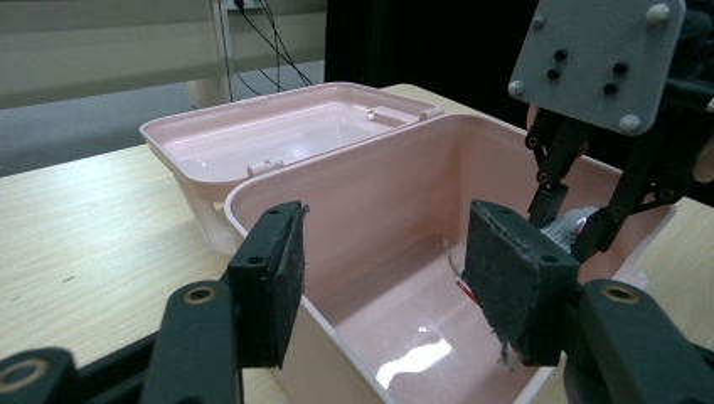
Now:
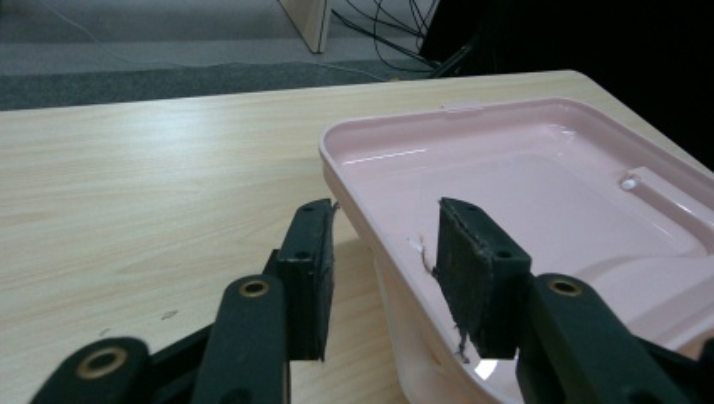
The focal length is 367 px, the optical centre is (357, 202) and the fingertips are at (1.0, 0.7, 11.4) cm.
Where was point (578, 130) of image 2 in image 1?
[346, 99]
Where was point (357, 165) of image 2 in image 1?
[180, 145]
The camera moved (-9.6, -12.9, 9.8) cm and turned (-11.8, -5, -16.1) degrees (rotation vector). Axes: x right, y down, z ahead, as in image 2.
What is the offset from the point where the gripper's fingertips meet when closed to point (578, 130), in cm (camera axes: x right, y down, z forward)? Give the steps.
Same point in image 1: (346, 99)
Lens distortion: small
Without the rotation = (346, 99) rotated by (11.8, 5, 16.1) degrees = (421, 17)
Parallax in x = 421 - 578 = -157 px
Pixels from centre = 421 - 357 = 64 px
Depth = (focal length * move right - pixels from centre * move ahead) / parallax = (367 * (-9.6) - 64 * 9.8) / (-157) = (-3523.2 - 627.2) / (-157) = -4150.4 / (-157) = 26.4 cm
Right of the camera: about 16.1 cm
Down from the camera: about -5.2 cm
From the fingertips = (right, down, depth) - fingertips = (16.1, -5.2, 26.4) - (1.0, 0.7, 11.4) = (15.1, -5.9, 15.0) cm
If I closed now, would that point be between the fingertips? no
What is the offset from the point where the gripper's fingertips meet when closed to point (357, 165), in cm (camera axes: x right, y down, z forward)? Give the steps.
Same point in image 1: (180, 145)
Lens distortion: small
Without the rotation = (180, 145) rotated by (11.8, 5, 16.1) degrees = (241, 23)
Parallax in y = 23 - 165 = -142 px
Pixels from centre = 23 - 202 = -179 px
Depth = (focal length * move down - pixels from centre * move ahead) / parallax = (367 * (-12.9) - (-179) * 9.8) / (-142) = (-4734.3 - (-1754.2)) / (-142) = -2980.1 / (-142) = 21.0 cm
Right of the camera = (x - centre x) * depth / focal length = (357 - 357) * 21.0 / 367 = 0.0 cm
Down from the camera = (y - centre y) * depth / focal length = (165 - 202) * 21.0 / 367 = -2.1 cm
From the fingertips = (right, down, depth) - fingertips = (0.0, -2.1, 21.0) - (1.0, 0.7, 11.4) = (-1.0, -2.8, 9.6) cm
If I closed now, would that point be between the fingertips? no
